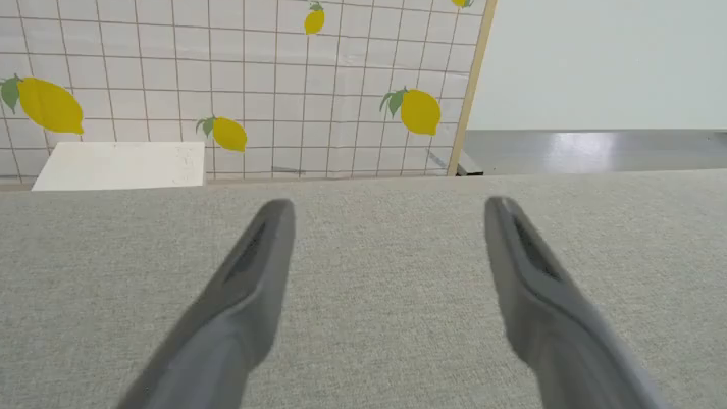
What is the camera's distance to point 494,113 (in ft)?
3.732

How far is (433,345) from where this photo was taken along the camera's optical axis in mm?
236

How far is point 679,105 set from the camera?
4.151 ft

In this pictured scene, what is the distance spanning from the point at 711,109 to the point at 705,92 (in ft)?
0.227

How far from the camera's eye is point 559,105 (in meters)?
1.170

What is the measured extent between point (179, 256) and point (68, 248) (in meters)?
0.061

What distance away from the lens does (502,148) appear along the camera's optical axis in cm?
124.5

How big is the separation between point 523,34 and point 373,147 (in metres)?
0.435

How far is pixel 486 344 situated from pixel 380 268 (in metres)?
0.071

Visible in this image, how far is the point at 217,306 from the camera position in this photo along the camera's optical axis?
3.20 inches

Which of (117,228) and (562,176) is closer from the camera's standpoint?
(117,228)

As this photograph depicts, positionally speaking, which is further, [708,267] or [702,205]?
[702,205]

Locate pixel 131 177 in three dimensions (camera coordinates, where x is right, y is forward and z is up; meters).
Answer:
(-0.334, 0.714, 0.039)

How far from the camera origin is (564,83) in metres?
1.135

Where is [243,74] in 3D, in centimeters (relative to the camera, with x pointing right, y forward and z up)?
(-19.0, 77.5, 20.6)

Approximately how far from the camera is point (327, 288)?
26.3 cm

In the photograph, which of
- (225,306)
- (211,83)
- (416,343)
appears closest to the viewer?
(225,306)

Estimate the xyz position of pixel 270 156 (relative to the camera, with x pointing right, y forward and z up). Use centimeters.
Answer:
(-16.3, 86.9, 8.6)

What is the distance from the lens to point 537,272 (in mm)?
91

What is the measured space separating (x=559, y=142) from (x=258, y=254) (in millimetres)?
1330

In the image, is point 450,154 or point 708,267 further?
point 450,154

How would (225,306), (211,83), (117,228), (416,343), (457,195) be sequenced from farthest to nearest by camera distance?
(211,83), (457,195), (117,228), (416,343), (225,306)

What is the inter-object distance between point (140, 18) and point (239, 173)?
28.9 centimetres
